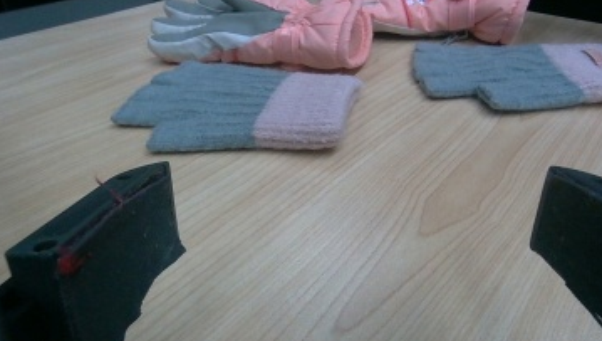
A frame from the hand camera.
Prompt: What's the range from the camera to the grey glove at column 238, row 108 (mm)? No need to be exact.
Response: approximately 237 mm

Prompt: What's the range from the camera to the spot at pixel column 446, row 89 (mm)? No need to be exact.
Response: approximately 251 mm

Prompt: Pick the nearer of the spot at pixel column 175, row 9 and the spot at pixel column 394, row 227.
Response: the spot at pixel column 394, row 227

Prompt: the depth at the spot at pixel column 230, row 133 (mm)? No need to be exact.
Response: approximately 217 mm

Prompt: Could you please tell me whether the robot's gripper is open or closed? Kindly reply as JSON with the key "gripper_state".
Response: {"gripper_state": "open"}

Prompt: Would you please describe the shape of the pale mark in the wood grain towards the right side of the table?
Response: It is a long, narrow shape that tapers like a stretched-out leaf.

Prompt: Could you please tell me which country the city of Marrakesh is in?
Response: Marrakesh is in Morocco.

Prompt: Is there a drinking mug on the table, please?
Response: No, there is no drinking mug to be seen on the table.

